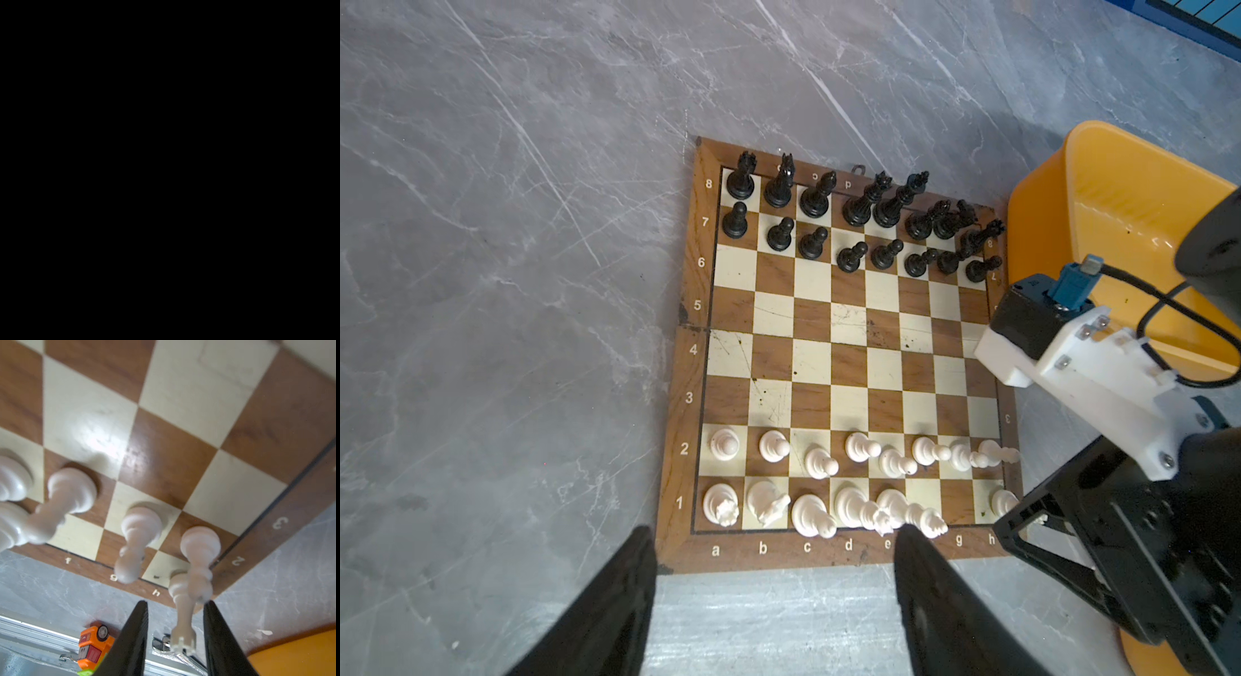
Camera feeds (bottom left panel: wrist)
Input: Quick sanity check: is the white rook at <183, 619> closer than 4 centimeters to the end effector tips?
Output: Yes
